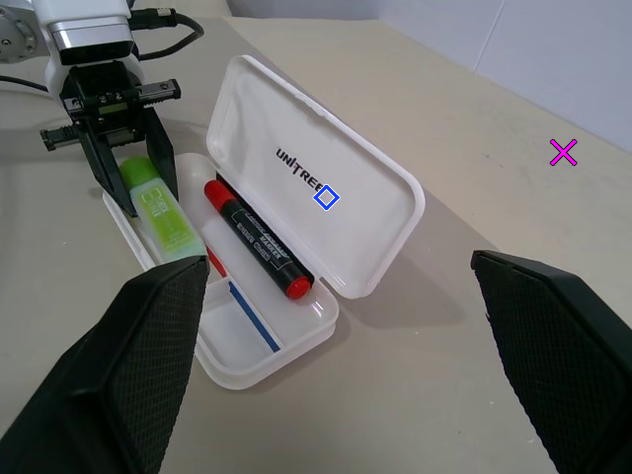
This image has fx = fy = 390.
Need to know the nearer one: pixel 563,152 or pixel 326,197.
pixel 326,197
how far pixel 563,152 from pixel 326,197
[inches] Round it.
17 inches
